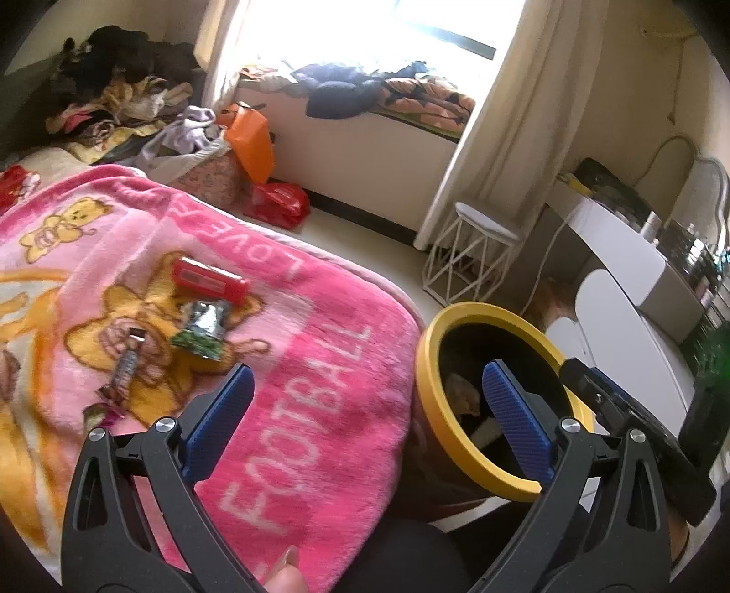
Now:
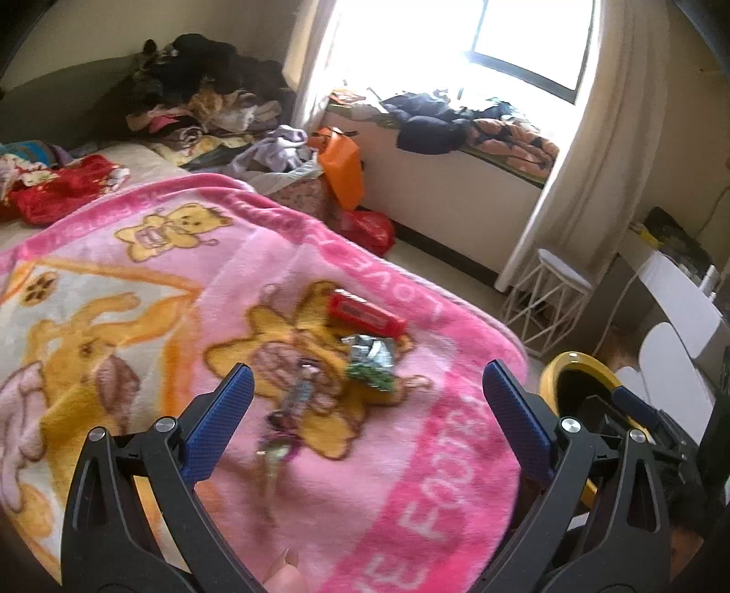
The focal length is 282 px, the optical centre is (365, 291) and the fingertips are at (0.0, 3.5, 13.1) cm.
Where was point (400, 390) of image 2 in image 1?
[229, 356]
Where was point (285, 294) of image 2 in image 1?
[137, 270]
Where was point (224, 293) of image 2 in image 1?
[84, 277]
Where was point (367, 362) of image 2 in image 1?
[190, 327]
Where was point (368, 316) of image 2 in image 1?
[207, 280]
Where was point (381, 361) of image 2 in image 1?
[206, 326]
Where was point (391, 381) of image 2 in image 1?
[215, 346]
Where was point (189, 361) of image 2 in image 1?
[52, 345]
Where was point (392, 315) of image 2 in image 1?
[236, 277]
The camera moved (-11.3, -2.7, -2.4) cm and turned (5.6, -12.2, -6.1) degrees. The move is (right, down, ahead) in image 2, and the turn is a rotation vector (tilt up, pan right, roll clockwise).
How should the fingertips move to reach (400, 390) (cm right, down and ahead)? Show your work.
Match in image 1: (229, 356)
Lens distortion: too large to triangulate
Depth: about 26.8 cm
Right of the camera: about 3.5 cm
Down from the camera: about 9.9 cm
From the fingertips = (right, down, depth) - fingertips = (3.5, 9.9, 26.8) - (0.0, 3.5, 13.1) = (3.5, 6.4, 13.7) cm
Between the fingers? no
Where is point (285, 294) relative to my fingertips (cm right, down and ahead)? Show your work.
Match in image 1: (137, 270)
Lens distortion: too large to triangulate
Depth: about 33.5 cm
Right of the camera: about -9.7 cm
Down from the camera: about 0.4 cm
From the fingertips = (right, down, depth) - fingertips = (-9.7, 0.4, 33.5) - (0.0, 3.5, 13.1) = (-9.7, -3.1, 20.4) cm
Between the fingers? no
